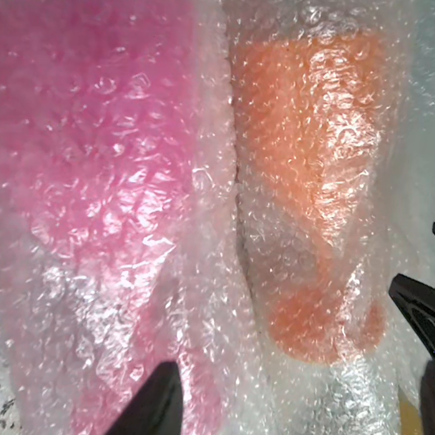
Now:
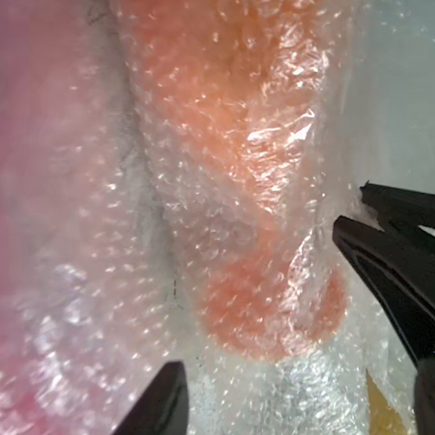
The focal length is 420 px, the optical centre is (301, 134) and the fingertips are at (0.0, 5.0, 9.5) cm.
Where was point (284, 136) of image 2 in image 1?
[346, 188]
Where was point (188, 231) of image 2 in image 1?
[263, 258]
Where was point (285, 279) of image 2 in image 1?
[341, 295]
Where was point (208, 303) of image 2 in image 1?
[277, 315]
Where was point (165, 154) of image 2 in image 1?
[257, 197]
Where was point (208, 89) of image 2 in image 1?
[298, 153]
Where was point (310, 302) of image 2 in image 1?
[358, 317]
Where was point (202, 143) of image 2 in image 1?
[288, 190]
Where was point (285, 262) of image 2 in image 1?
[342, 282]
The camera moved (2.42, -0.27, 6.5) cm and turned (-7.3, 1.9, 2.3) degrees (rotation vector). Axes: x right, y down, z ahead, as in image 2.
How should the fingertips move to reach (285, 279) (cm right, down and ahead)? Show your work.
Match in image 1: (341, 295)
Lens distortion: small
Without the rotation = (341, 295) rotated by (7.3, -1.9, -2.3) degrees = (331, 234)
Shift in x = 331 - 285 = 46 px
Pixels from centre = 331 - 301 = 30 px
Depth = (focal length × move right - pixels from centre × move ahead) / shift = (420 × 2.42 - 30 × 6.5) / 46 = (1016.4 - 195) / 46 = 821.4 / 46 = 17.9 cm
Right of the camera ≈ -0.7 cm
Down from the camera ≈ 5.8 cm
Offset = (right, down, depth) - fingertips = (-0.7, 5.8, 17.9) - (0.0, 5.0, 9.5) = (-0.7, 0.8, 8.4) cm
Between the fingers? no
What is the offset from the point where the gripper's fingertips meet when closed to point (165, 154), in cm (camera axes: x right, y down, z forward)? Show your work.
Match in image 1: (257, 197)
Lens distortion: small
Without the rotation = (257, 197) rotated by (7.3, -1.9, -2.3) degrees = (245, 145)
Shift in x = 245 - 165 = 80 px
Pixels from centre = 245 - 301 = -56 px
Depth = (focal length × move right - pixels from centre × move ahead) / shift = (420 × 2.42 - (-56) × 6.5) / 80 = (1016.4 - (-364)) / 80 = 1380.4 / 80 = 17.3 cm
Right of the camera = (x - centre x) × depth / focal length = (165 - 301) × 17.3 / 420 = -5.6 cm
Down from the camera = (y - centre y) × depth / focal length = (154 - 134) × 17.3 / 420 = 0.8 cm
Offset = (right, down, depth) - fingertips = (-5.6, 0.8, 17.3) - (0.0, 5.0, 9.5) = (-5.6, -4.2, 7.8) cm
Between the fingers? no
